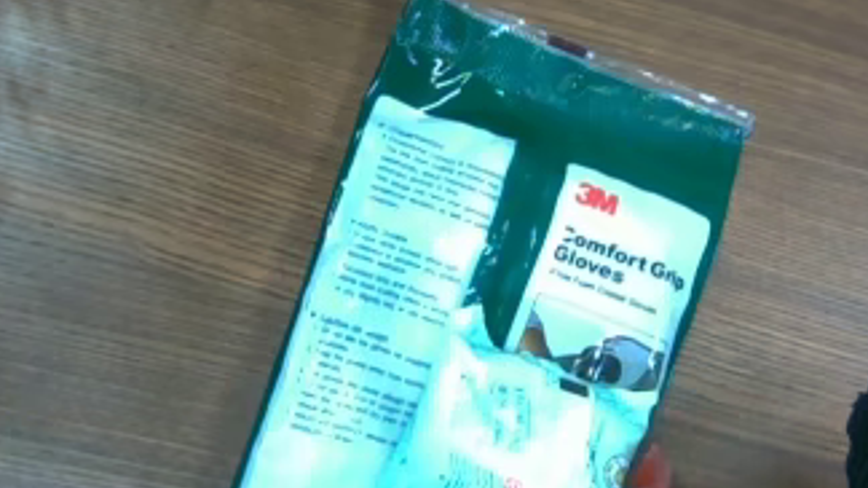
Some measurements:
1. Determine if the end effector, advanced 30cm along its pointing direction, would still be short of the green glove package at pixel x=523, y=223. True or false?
false
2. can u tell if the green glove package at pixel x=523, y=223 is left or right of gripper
right
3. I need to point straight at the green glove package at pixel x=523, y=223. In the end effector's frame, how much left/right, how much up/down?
right: 4.3cm; down: 9.1cm
